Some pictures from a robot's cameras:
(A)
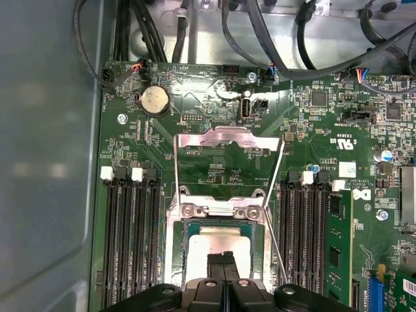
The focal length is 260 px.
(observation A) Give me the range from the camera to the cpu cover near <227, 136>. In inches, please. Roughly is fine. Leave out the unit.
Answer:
5
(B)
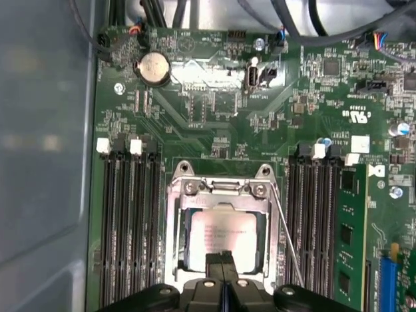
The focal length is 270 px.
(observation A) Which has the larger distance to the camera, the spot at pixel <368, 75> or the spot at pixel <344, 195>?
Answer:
spot at pixel <368, 75>
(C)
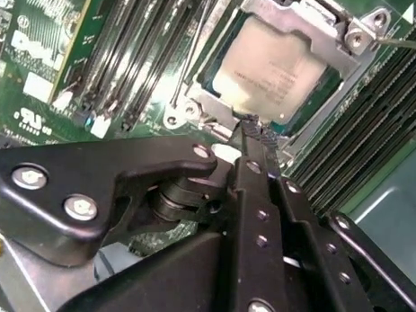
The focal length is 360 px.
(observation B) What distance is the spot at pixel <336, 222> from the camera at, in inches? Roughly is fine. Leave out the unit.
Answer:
7
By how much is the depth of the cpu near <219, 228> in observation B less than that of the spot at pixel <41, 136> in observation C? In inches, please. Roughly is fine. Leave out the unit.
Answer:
1
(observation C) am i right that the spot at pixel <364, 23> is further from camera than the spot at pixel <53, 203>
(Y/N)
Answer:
Y
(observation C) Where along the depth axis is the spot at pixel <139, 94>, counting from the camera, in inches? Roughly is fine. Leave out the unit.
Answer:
7
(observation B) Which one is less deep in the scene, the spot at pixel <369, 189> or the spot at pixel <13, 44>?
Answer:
spot at pixel <13, 44>
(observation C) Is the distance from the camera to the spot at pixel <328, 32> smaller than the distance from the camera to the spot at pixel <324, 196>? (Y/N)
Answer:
Y
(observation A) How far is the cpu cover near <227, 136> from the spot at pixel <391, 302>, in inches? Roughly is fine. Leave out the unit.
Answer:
6
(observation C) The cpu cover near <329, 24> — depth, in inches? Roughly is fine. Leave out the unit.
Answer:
6
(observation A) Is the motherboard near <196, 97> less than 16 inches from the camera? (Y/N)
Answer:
Y
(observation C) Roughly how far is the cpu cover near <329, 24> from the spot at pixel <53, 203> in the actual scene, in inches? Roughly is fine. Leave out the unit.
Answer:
5
